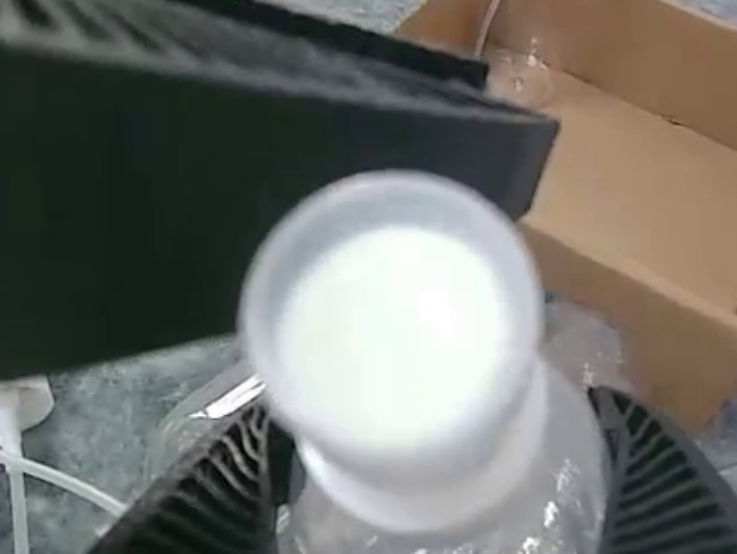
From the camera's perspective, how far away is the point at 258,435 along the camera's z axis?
4.53 inches

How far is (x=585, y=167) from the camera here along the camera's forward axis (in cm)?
35.6

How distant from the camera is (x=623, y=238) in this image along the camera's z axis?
1.093 ft

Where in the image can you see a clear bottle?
(428, 540)

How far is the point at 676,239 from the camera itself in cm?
33.3

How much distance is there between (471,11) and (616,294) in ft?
0.535

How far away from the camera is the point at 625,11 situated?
1.142 feet

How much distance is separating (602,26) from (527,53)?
36 mm

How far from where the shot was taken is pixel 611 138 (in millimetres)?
368

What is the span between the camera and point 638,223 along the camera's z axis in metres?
0.339

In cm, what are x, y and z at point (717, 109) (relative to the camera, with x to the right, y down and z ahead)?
(15.8, -7.6, 35.9)

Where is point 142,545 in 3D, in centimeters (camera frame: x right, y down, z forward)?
(-2.4, 2.9, 9.3)

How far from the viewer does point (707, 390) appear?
258mm

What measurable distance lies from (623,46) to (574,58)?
0.024 m
